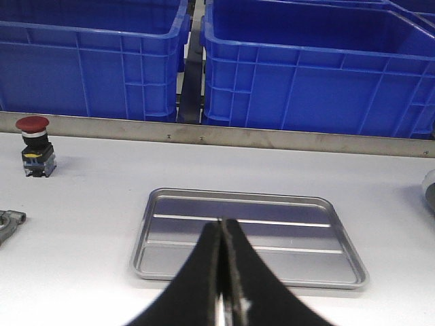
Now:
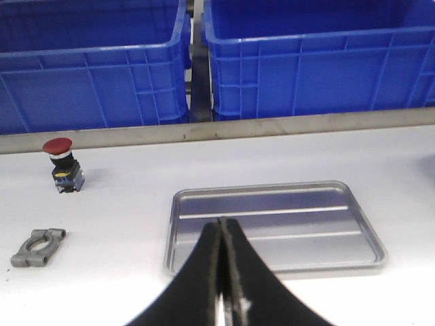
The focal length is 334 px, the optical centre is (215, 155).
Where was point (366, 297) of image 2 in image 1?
[343, 319]
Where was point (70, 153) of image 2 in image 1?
[45, 134]
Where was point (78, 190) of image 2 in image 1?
[47, 176]
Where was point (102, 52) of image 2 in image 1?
[95, 35]
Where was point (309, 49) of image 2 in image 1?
[307, 63]
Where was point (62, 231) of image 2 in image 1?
[23, 214]
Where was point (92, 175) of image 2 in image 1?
[64, 163]
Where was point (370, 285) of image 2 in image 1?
[348, 307]
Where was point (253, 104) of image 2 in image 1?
[243, 112]
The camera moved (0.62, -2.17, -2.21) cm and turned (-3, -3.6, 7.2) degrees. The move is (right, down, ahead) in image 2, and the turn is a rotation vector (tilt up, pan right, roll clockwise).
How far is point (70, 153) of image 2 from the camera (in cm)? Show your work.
In image 1: (45, 134)
Lens distortion: small
Without the rotation = (45, 134) rotated by (3, 3.6, -7.2) degrees = (68, 137)
Parallax in y = 137 − 153 = -16 px
Pixels from centre = 137 − 155 = -18 px
Depth = (focal length × move down − pixels from centre × move ahead) ÷ parallax = (334 × (-2.17) − (-18) × (-2.21)) ÷ (-16) = (-724.78 − 39.78) ÷ (-16) = -764.56 ÷ (-16) = 47.8 cm
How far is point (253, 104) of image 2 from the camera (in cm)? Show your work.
In image 1: (243, 112)
Lens distortion: small
Without the rotation = (243, 112) rotated by (3, 3.6, -7.2) degrees = (258, 89)
Parallax in y = 89 − 104 = -15 px
Pixels from centre = 89 − 155 = -66 px
Depth = (focal length × move down − pixels from centre × move ahead) ÷ parallax = (334 × (-2.17) − (-66) × (-2.21)) ÷ (-15) = (-724.78 − 145.86) ÷ (-15) = -870.64 ÷ (-15) = 58.0 cm
